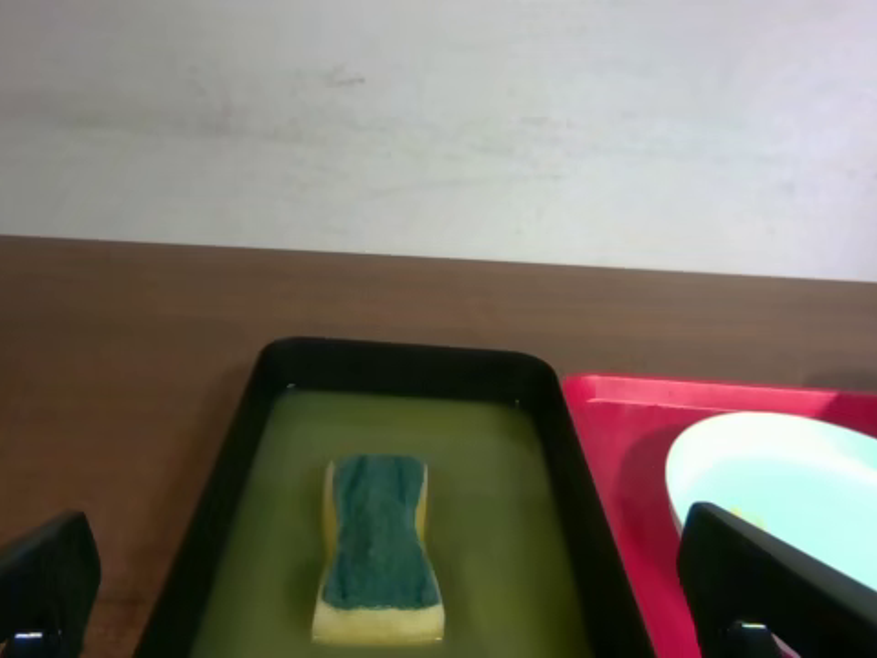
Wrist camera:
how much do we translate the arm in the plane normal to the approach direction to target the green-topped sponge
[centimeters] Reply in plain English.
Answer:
0.4 cm to the left and 13.3 cm down should do it.
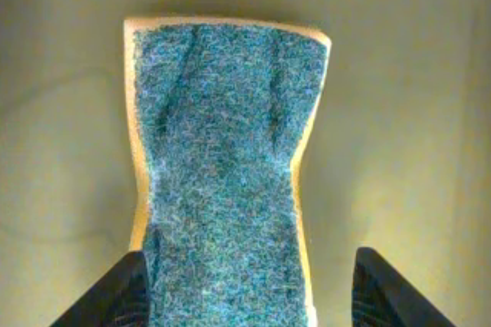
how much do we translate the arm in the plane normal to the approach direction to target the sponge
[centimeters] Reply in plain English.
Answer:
0.6 cm to the left and 2.3 cm up should do it.
